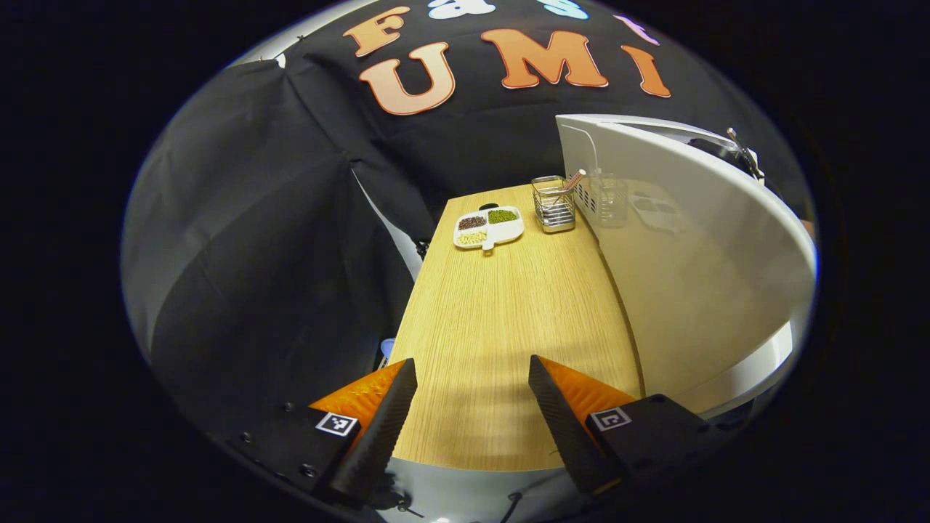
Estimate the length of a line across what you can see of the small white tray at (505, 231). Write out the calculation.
True size ≈ 17.2 cm
Edge pixels: (453, 237), (523, 222)
Size in the image = √((523 - 453)² + (237 - 222)²) = 72 px
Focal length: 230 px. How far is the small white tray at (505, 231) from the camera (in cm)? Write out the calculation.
Depth = focal length × true size / size in the image = 230 × 17.2 / 72 = 54.9 cm
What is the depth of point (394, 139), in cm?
71.8
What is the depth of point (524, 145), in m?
0.673
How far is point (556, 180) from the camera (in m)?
0.489
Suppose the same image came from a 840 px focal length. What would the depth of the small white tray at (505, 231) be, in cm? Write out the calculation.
Depth = focal length × true size / size in the image = 840 × 17.2 / 72 = 200.7 cm
